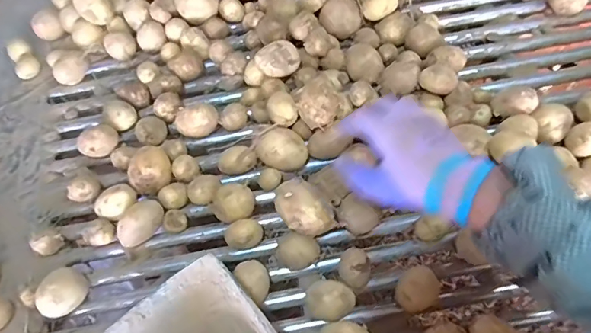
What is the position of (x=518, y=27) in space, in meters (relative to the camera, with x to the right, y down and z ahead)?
(0.316, -0.198, 0.633)

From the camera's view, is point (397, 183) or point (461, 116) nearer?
point (397, 183)

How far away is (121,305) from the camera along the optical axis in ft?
1.60

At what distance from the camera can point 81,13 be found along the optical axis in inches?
24.04

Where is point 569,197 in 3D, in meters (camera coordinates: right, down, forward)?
(0.188, 0.021, 0.304)

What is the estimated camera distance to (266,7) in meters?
0.63

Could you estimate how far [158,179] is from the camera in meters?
0.52

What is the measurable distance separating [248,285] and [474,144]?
29.3 cm

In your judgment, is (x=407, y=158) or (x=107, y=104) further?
(x=107, y=104)

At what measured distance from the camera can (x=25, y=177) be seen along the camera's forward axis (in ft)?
1.85

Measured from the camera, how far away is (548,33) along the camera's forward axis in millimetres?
626

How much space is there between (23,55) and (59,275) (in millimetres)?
346

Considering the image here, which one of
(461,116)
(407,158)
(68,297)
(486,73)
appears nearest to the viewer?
(407,158)

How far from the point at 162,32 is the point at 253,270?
1.214 feet

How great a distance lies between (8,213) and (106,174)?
0.396 feet

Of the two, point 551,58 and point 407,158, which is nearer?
point 407,158

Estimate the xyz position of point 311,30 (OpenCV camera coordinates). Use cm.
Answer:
(2.1, -17.4, 56.8)

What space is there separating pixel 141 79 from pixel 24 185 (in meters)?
0.20

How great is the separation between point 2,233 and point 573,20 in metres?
0.82

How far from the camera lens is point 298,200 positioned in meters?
0.46

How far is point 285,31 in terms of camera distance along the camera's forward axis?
1.858 ft

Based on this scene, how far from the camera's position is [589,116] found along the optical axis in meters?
0.53

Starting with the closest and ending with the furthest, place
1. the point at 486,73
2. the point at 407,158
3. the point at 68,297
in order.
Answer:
the point at 407,158
the point at 68,297
the point at 486,73
